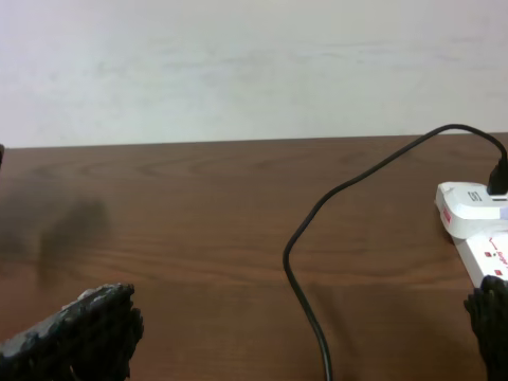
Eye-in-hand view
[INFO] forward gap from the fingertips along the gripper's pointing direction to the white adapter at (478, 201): 0.210 meters
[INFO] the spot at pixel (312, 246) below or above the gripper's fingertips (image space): above
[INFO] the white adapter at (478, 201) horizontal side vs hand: right
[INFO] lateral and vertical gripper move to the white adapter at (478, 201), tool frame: right 0.168 meters, then down 0.070 meters
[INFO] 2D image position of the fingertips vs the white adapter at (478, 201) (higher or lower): lower
